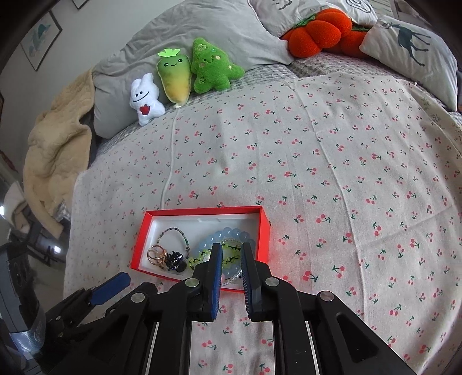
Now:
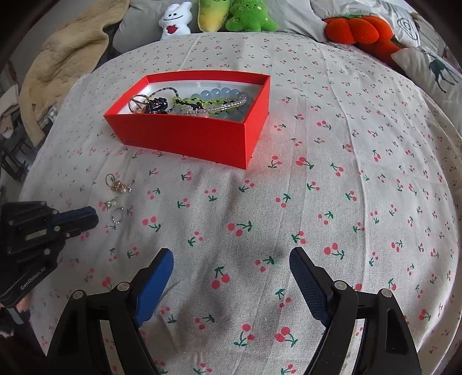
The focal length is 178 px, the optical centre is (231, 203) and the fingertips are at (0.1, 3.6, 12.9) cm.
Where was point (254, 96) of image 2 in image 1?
[255, 236]
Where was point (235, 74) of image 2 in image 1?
[230, 209]
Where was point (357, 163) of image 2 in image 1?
[358, 253]
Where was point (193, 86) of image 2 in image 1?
[195, 222]
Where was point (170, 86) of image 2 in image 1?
[175, 225]
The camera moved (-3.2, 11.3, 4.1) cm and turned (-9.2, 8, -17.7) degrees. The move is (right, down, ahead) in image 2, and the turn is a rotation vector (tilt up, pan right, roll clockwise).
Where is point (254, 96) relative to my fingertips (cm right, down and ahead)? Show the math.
Match in image 1: (255, 236)
Lens distortion: too large to triangulate
Depth ≈ 15.3 cm
Right of the camera ≈ 2.2 cm
Down from the camera ≈ -10.6 cm
Offset = (right, down, depth) - fingertips = (2.2, -10.6, 15.3) - (0.1, 3.6, 12.9) = (2.1, -14.2, 2.4) cm
Between the fingers? no
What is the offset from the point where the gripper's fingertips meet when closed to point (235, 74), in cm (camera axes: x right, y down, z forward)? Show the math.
Match in image 1: (230, 209)
Lens distortion: too large to triangulate
Depth ≈ 16.0 cm
Right of the camera ≈ 0.4 cm
Down from the camera ≈ -14.2 cm
Offset = (right, down, depth) - fingertips = (0.4, -14.2, 16.0) - (0.1, 3.6, 12.9) = (0.3, -17.8, 3.1) cm
Between the fingers? no
